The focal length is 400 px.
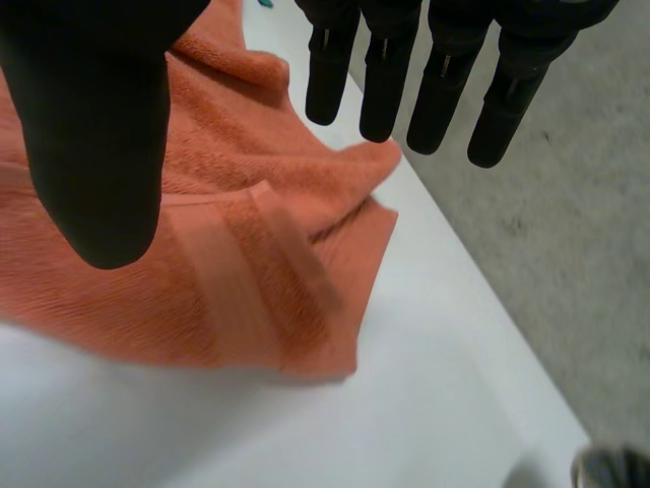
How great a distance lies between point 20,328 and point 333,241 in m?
0.22

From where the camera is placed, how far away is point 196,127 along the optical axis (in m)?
0.32

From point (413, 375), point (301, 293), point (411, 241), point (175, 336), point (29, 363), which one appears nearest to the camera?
point (29, 363)

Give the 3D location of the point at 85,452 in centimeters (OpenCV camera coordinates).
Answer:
(-9.1, 8.1, 15.2)

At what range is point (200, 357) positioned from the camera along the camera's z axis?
20.3cm

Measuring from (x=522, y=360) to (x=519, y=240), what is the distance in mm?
156

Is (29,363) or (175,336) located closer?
(29,363)

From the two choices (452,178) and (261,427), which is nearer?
(261,427)

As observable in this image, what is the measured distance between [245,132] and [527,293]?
0.42 metres

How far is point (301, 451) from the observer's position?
21.1 centimetres

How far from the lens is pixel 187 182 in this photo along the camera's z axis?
26.9 centimetres

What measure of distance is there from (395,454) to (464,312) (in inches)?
9.15

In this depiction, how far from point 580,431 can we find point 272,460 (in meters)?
0.45

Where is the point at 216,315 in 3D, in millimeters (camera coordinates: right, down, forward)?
(-58, 41, 220)

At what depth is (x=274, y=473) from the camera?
0.20m

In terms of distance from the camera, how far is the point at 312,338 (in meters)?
0.25

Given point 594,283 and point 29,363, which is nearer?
point 29,363

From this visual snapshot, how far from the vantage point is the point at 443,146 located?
0.60 m

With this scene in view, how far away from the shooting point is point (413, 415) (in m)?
0.29

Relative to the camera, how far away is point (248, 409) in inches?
8.10

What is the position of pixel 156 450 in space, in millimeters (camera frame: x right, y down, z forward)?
(-70, 89, 168)

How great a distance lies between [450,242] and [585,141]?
7.90 inches

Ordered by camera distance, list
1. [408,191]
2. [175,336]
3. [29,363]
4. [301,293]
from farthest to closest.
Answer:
[408,191] → [301,293] → [175,336] → [29,363]
